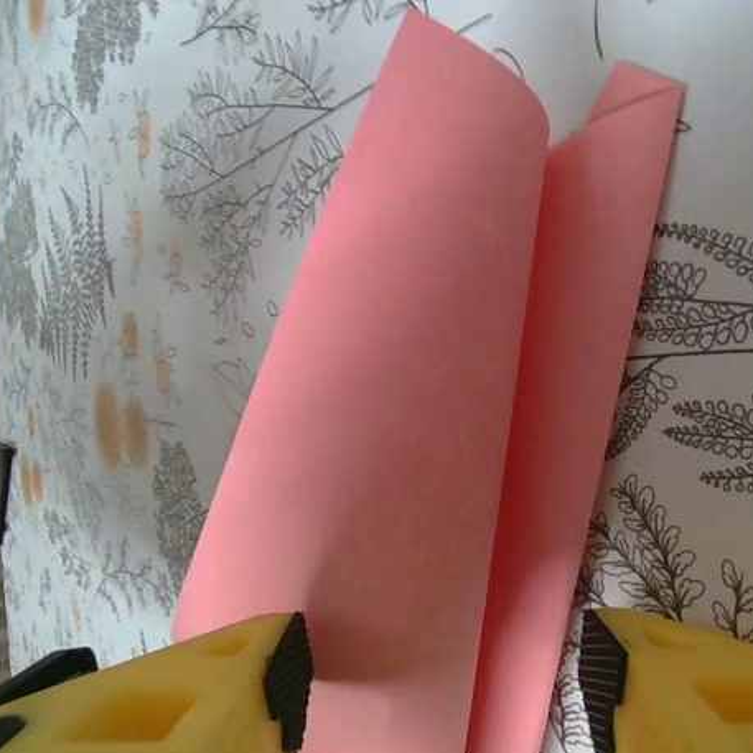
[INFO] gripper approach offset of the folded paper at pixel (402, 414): 1.2 cm.
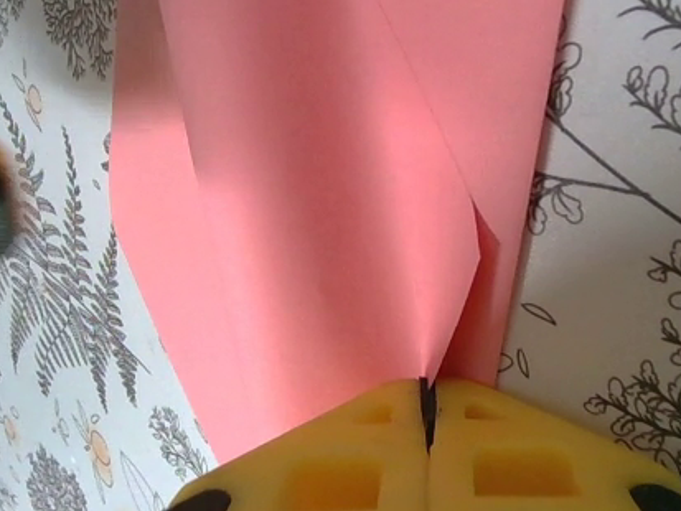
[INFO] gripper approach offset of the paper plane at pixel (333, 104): 1.7 cm.
